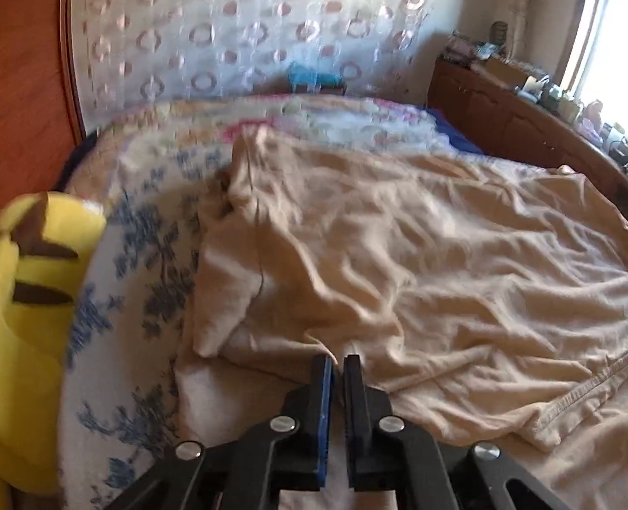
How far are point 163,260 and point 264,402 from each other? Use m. Just about 0.107 metres.
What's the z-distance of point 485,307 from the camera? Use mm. 151 millimetres.
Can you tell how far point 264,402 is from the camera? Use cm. 11.7 centimetres or so.
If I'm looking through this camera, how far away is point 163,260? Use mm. Point 163,260 sits about 172 millimetres away.
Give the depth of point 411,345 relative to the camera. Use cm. I'd say 13.5 centimetres.
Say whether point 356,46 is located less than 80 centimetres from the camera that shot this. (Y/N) N
